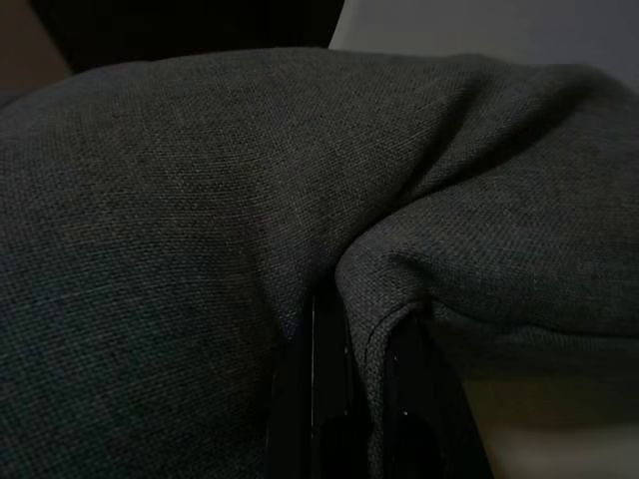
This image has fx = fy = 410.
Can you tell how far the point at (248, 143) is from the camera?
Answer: About 9.2cm
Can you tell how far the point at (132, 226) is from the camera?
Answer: About 7.3cm
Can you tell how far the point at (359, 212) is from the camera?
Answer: About 9.4cm
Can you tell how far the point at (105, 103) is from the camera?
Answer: About 9.6cm
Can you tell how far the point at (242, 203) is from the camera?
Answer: About 8.7cm
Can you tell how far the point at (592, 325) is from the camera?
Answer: About 8.9cm
